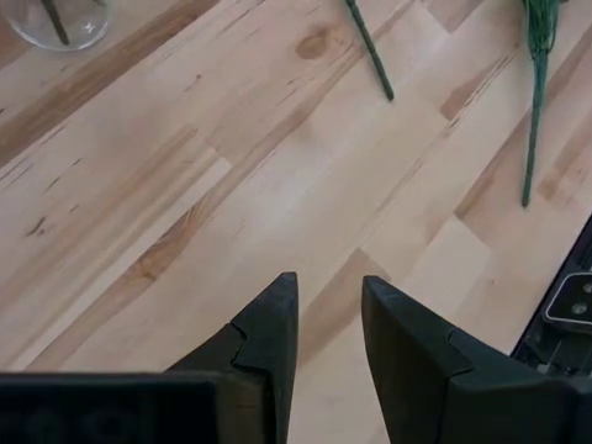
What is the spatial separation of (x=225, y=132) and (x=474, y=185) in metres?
0.187

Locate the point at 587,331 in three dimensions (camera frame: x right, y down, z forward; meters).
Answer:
(0.185, 0.069, 0.249)

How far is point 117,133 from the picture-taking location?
0.790ft

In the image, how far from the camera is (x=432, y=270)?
0.277 m

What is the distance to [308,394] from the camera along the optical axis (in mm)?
239

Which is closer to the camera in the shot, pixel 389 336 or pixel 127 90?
pixel 389 336

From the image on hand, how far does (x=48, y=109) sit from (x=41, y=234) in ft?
0.245

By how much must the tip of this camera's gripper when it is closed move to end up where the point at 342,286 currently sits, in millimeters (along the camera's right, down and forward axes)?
(19, 22, 148)

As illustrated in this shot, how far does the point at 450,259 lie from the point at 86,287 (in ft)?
0.768

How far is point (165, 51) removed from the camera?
0.259 meters

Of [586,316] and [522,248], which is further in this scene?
[522,248]

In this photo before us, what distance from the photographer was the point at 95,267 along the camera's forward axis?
0.732 ft

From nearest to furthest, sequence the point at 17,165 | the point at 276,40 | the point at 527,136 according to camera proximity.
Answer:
1. the point at 17,165
2. the point at 276,40
3. the point at 527,136

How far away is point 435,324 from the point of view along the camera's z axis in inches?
3.00

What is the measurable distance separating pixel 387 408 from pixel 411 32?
0.304m

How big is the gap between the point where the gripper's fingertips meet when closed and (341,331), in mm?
152

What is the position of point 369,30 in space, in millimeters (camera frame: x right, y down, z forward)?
(56, -146, 303)

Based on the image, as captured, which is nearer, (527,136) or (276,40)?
(276,40)

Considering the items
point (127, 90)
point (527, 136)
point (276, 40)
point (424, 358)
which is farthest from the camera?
point (527, 136)

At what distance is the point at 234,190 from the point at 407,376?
0.634 feet

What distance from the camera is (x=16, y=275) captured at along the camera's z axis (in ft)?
0.697

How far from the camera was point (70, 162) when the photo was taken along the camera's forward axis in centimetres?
23.1

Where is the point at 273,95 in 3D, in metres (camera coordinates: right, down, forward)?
(-0.015, -0.086, 0.272)

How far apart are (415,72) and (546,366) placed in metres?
0.234

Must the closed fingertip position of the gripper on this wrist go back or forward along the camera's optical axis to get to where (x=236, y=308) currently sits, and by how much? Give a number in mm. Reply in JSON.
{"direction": "forward", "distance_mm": 129}

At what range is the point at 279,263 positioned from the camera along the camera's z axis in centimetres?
25.0

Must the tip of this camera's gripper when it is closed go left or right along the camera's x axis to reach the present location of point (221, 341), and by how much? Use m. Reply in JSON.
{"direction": "left", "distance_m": 0.023}
